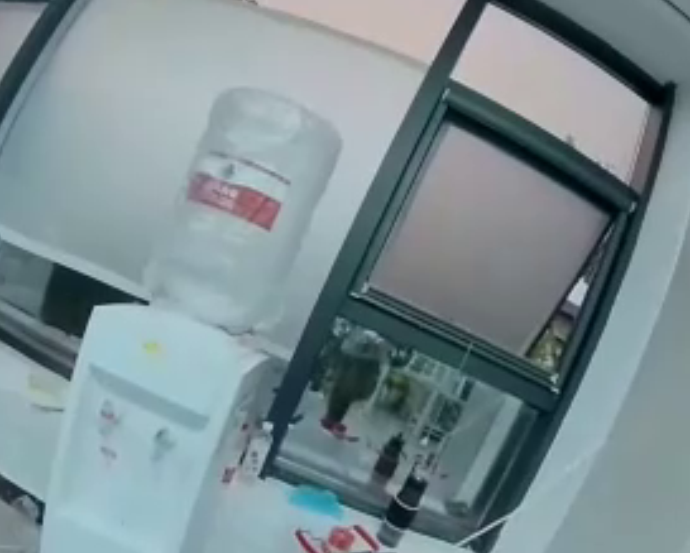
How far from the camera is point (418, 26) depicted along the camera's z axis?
1.50 meters

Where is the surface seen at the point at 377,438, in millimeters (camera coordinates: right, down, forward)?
(122, 605, 1341)

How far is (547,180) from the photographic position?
4.724ft

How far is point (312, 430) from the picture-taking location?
4.346 feet

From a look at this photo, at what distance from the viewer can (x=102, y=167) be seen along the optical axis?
4.657 feet

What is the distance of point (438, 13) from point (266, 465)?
1915mm

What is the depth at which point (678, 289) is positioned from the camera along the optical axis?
0.97 meters

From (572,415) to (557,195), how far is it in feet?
2.85

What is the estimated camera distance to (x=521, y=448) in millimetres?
1305

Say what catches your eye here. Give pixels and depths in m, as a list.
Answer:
- dispenser [147, 463]: 0.620 m

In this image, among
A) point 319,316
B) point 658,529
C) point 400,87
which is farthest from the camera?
point 400,87

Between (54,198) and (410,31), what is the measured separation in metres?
1.57

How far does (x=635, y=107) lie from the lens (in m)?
1.49

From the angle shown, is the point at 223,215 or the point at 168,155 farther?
the point at 168,155

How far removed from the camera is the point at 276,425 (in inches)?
47.31

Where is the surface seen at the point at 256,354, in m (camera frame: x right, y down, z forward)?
(-0.183, 0.157, 0.765)

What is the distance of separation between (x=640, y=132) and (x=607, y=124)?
0.19m

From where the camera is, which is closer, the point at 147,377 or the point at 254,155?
the point at 147,377
